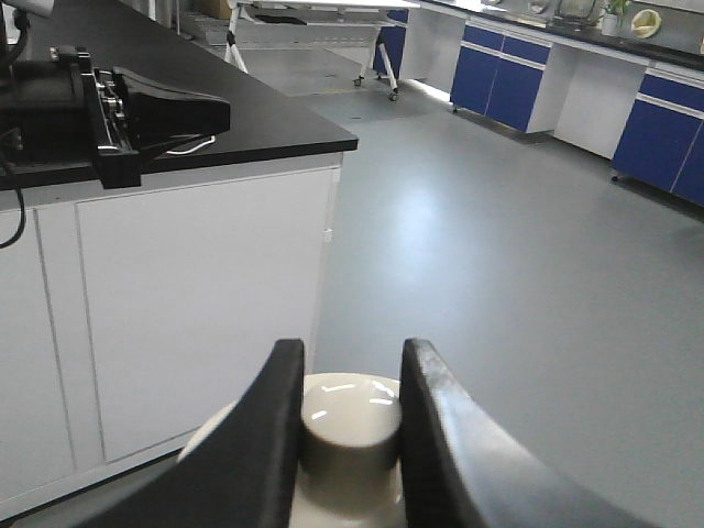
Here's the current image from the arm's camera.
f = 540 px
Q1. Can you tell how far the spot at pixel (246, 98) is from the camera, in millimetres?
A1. 1269 millimetres

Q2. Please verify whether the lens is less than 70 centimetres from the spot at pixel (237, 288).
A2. Nope

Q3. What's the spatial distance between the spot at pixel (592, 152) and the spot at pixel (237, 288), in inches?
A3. 134.2 inches

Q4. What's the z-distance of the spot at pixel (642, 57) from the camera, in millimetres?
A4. 3117 millimetres

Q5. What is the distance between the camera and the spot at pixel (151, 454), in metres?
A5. 1.233 metres

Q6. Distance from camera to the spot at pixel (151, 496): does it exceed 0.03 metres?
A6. Yep

